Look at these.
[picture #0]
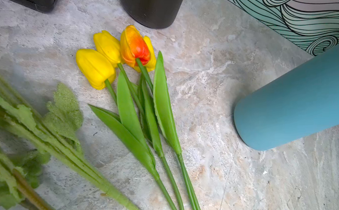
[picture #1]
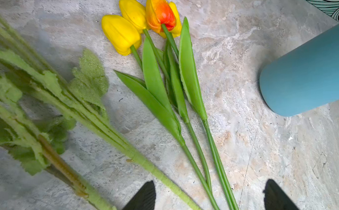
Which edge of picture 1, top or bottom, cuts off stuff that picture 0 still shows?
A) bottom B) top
B)
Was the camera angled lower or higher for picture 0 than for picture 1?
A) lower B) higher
B)
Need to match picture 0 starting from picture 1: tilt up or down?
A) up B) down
A)
